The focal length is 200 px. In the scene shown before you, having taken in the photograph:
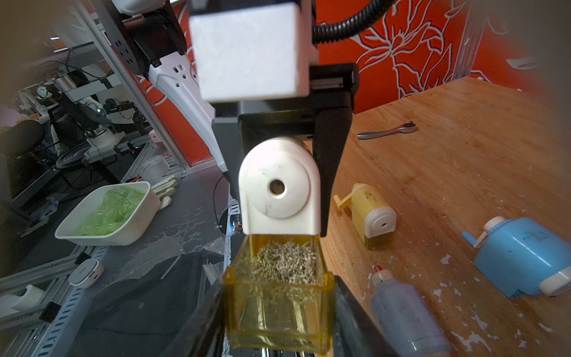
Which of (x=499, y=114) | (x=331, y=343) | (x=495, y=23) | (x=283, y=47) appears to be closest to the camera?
(x=283, y=47)

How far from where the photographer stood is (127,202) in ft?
1.756

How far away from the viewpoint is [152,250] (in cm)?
47.5

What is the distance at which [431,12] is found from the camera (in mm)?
602

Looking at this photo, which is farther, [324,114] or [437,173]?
[437,173]

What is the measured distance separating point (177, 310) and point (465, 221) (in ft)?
1.727

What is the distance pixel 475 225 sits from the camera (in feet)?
1.096

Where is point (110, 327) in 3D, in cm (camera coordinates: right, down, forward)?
(-31.0, 26.3, 36.5)

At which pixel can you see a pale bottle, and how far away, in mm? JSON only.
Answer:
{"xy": [404, 315], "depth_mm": 204}

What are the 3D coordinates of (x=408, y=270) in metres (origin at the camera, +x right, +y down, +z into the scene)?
(0.201, 0.141, 0.312)

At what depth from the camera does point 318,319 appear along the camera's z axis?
0.081 metres

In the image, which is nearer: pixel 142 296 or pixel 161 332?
pixel 161 332

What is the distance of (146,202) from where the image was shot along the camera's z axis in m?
0.527

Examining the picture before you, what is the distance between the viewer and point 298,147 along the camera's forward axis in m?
0.105

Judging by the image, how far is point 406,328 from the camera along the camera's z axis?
197 millimetres

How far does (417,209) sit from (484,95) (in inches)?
19.15

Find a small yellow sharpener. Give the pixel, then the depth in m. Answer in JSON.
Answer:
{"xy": [371, 213], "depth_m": 0.305}

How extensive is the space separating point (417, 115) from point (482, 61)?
305 mm

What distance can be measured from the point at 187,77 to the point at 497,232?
1.538ft
